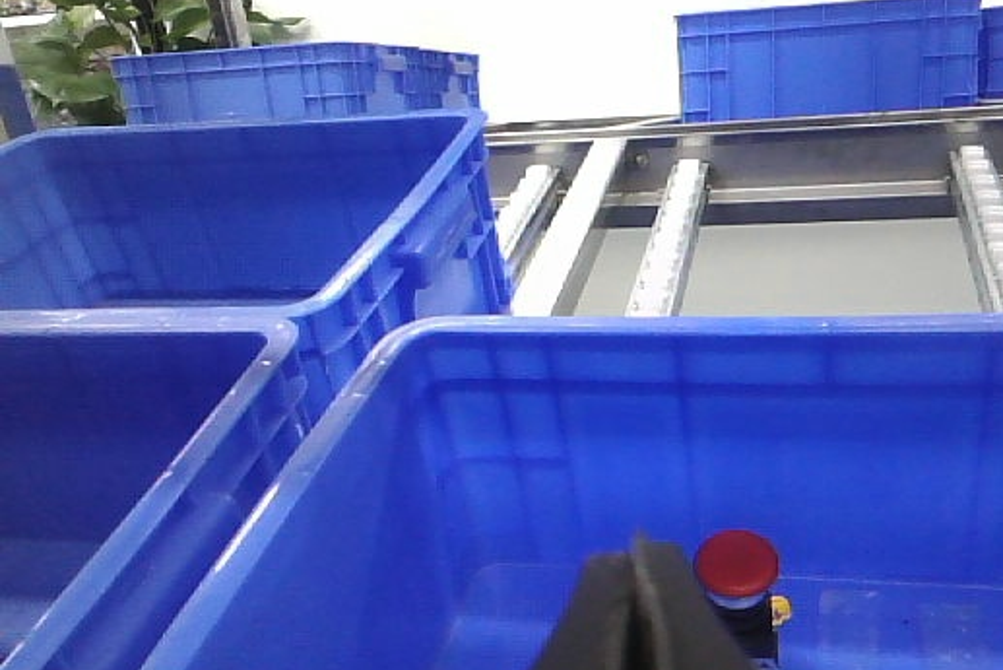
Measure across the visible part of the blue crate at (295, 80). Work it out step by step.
True size ≈ 64.2 cm
Opposite edges: (121, 86), (476, 76)
Size in pixels = √((476 - 121)² + (86 - 76)²) = 355 px
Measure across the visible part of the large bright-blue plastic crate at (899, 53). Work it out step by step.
True size ≈ 41.6 cm
Opposite edges: (681, 69), (976, 48)
Size in pixels = √((976 - 681)² + (69 - 48)²) = 296 px
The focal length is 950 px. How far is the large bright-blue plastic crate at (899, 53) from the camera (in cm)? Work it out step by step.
Depth = focal length × true size / size in pixels = 950 × 41.6 / 296 = 133.5 cm
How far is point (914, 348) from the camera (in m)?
0.43
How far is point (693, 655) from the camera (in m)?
0.09
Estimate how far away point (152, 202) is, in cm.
83.9
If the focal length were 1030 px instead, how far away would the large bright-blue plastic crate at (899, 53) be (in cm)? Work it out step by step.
Depth = focal length × true size / size in pixels = 1030 × 41.6 / 296 = 144.8 cm
